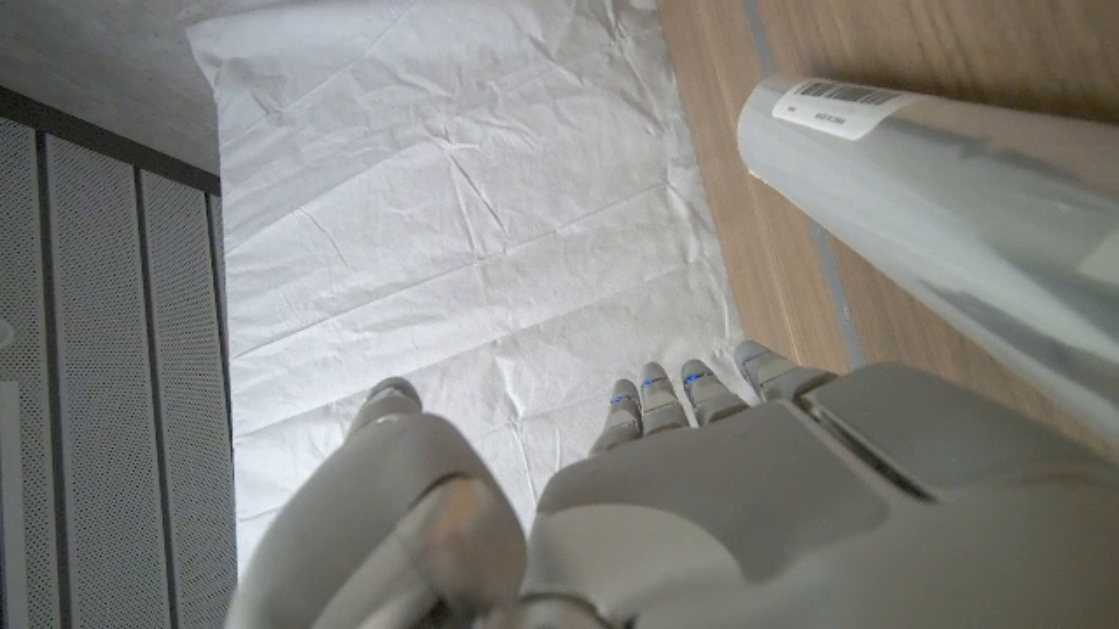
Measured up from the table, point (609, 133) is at 10.4 cm.
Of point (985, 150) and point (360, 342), point (360, 342) is higher.
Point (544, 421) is 27.5 cm above the table.
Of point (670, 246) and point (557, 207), point (670, 246) is lower.
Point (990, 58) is 0.0 cm above the table.
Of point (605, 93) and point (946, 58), point (946, 58) is lower.
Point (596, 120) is 11.8 cm above the table.
